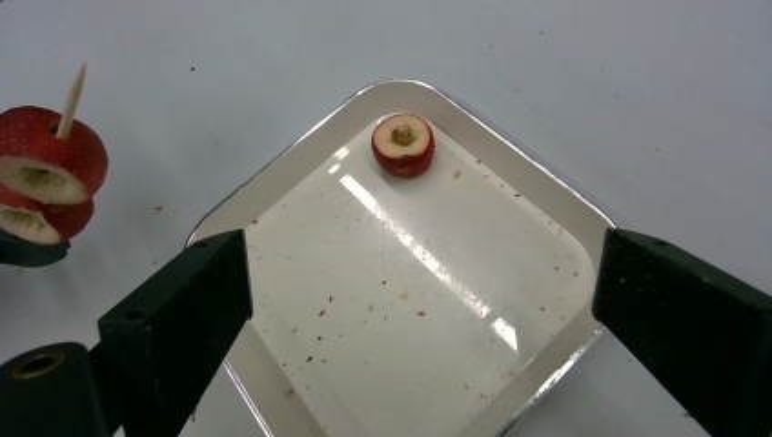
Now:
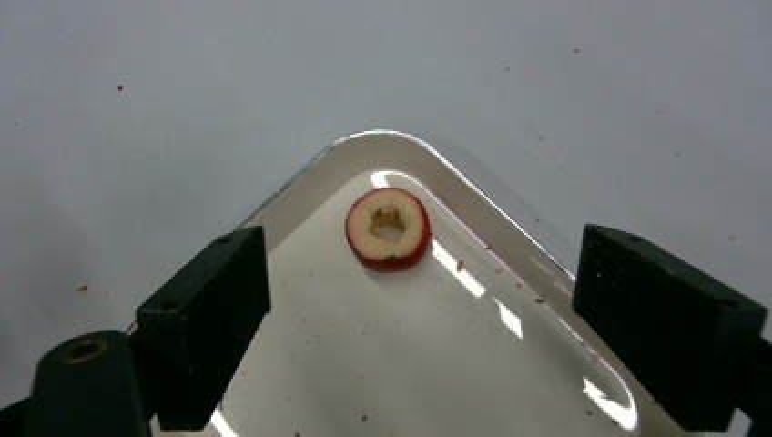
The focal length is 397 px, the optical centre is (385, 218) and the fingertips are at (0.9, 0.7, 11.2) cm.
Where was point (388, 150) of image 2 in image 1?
[403, 94]
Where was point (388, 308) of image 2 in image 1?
[403, 205]
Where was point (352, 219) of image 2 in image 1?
[377, 133]
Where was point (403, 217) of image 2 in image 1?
[414, 132]
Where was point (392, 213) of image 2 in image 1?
[406, 131]
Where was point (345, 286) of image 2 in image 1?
[369, 192]
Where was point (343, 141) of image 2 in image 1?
[367, 89]
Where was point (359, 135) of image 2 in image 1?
[379, 83]
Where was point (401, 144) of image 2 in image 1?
[413, 89]
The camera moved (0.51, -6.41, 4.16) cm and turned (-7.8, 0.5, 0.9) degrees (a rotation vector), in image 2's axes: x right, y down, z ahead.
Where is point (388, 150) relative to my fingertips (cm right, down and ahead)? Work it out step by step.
In image 1: (403, 94)
Lens distortion: small
With the camera's turn undone = (403, 94) rotated by (7.8, -0.5, -0.9) degrees = (398, 31)
Shift in y = 31 - 150 = -119 px
Pixels from centre = 31 - 218 = -187 px
Depth = (focal length × move down - pixels from centre × move ahead) / shift = (397 × (-6.41) - (-187) × 4.16) / (-119) = (-2544.77 - (-777.92)) / (-119) = -1766.85 / (-119) = 14.8 cm
Right of the camera = (x - centre x) × depth / focal length = (388 - 385) × 14.8 / 397 = 0.1 cm
Down from the camera = (y - centre y) × depth / focal length = (150 - 218) × 14.8 / 397 = -2.5 cm
From the fingertips = (right, down, depth) - fingertips = (0.1, -2.5, 14.8) - (0.9, 0.7, 11.2) = (-0.8, -3.2, 3.6) cm
Between the fingers? no
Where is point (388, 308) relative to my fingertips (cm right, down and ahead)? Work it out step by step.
In image 1: (403, 205)
Lens distortion: small
With the camera's turn undone = (403, 205) rotated by (7.8, -0.5, -0.9) degrees = (399, 150)
Shift in y = 150 - 308 = -158 px
Pixels from centre = 150 - 218 = -68 px
Depth = (focal length × move down - pixels from centre × move ahead) / shift = (397 × (-6.41) - (-68) × 4.16) / (-158) = (-2544.77 - (-282.88)) / (-158) = -2261.89 / (-158) = 14.3 cm
Right of the camera = (x - centre x) × depth / focal length = (388 - 385) × 14.3 / 397 = 0.1 cm
Down from the camera = (y - centre y) × depth / focal length = (308 - 218) × 14.3 / 397 = 3.2 cm
From the fingertips = (right, down, depth) - fingertips = (0.1, 3.2, 14.3) - (0.9, 0.7, 11.2) = (-0.8, 2.5, 3.1) cm
Between the fingers? no
